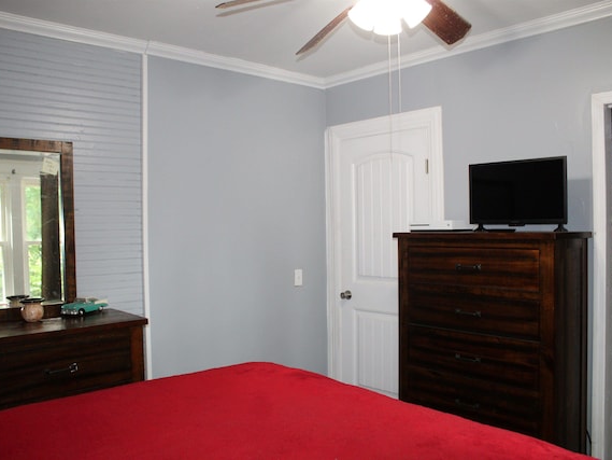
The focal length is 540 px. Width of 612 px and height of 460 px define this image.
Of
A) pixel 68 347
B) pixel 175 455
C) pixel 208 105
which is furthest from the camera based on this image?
pixel 208 105

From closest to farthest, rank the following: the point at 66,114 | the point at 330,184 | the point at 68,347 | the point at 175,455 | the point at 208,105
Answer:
the point at 175,455, the point at 68,347, the point at 66,114, the point at 208,105, the point at 330,184

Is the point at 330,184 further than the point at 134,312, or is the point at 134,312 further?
the point at 330,184

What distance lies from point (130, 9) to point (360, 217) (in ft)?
6.61

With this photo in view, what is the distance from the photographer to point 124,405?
1801 mm

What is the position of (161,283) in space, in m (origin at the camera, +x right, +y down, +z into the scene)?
(-0.86, 0.32, 3.24)

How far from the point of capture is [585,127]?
9.23 feet

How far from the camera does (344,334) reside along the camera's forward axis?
4023 millimetres

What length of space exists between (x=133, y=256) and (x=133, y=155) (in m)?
0.59

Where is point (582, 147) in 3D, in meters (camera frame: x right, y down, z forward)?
(1.42, -0.43, 2.82)

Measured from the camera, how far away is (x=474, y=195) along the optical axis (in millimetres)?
2948

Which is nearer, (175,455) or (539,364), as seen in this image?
(175,455)

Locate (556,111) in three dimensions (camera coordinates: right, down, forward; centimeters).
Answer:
(133, -63, 292)

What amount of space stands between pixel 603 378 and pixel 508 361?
1.89 ft

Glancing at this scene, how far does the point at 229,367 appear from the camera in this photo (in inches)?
89.3

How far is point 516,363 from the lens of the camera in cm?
257

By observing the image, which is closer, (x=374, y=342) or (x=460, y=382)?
(x=460, y=382)

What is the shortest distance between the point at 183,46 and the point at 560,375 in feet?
8.85

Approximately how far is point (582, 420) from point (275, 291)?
1.99 m

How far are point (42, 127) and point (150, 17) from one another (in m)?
0.81

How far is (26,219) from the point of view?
2822 millimetres

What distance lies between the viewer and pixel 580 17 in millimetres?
2791

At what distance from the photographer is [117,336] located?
2.65m
